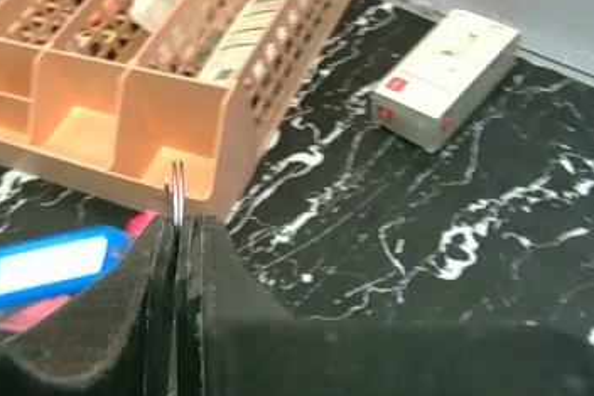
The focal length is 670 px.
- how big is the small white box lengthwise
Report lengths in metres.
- 0.119 meters
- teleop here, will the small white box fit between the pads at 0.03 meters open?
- no
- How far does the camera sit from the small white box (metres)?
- 0.479 meters
